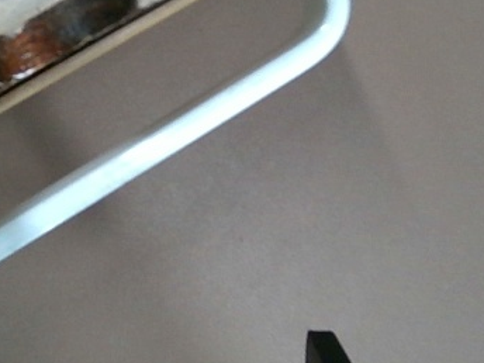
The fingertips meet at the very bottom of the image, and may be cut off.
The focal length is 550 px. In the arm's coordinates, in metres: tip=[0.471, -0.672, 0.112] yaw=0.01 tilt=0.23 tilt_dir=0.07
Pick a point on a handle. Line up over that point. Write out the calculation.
Handle: at (76, 197)
Spot straight below the gripper: (106, 257)
Gap right in the image ≈ -0.019 m
Gap up in the image ≈ 0.054 m
Image right, in the arm's axes = (cos(yaw), sin(yaw)) = (cos(0.01), sin(0.01)) = (1.000, 0.010)
Image up, in the arm's axes = (-sin(yaw), cos(yaw)) = (-0.010, 1.000)
Move = gap right × image right + gap up × image up = -0.019 × (1.000, 0.010) + 0.054 × (-0.010, 1.000) = (-0.020, 0.054) m
Target = tip + move = (0.471, -0.672) + (-0.020, 0.054) = (0.451, -0.618) m
Distance to move = √((-0.020)² + 0.054²) = 0.058 m
Lined up already (within 0.02 m)? 0.058 ≥ 0.02, so no
